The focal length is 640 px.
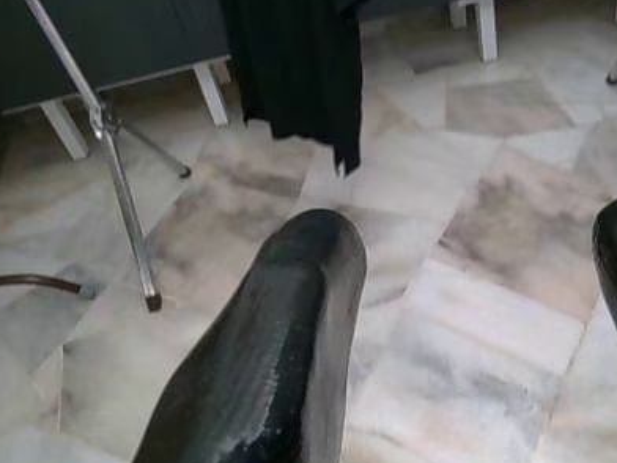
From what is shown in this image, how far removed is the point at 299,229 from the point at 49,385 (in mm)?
1134

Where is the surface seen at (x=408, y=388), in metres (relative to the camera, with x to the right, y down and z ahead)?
(0.150, 0.234, 0.924)

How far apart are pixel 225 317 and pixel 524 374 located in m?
0.903

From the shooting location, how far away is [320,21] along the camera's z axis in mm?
960

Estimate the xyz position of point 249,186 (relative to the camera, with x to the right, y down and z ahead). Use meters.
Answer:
(-0.126, -0.098, 1.414)

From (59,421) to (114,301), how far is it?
10.09 inches

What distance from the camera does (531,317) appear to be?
95.8cm

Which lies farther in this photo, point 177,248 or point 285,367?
point 177,248

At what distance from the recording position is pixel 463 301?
1.017 metres

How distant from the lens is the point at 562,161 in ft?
4.004

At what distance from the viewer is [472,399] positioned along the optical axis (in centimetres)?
88.4

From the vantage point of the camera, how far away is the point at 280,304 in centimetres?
6.9

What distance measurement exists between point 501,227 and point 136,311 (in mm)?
687

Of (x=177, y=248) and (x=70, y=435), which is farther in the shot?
(x=177, y=248)

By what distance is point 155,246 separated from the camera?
1.331m

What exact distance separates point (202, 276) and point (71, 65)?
0.426 meters

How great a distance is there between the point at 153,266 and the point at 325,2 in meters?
0.626

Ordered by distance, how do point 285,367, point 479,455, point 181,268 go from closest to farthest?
point 285,367 < point 479,455 < point 181,268

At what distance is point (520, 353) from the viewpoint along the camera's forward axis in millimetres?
916

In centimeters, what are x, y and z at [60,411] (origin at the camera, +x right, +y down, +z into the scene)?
(-39.7, 29.2, 105.5)

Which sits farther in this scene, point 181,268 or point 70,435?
point 181,268

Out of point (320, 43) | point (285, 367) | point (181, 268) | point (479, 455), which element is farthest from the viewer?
point (181, 268)

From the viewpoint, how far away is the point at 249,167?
1.469m
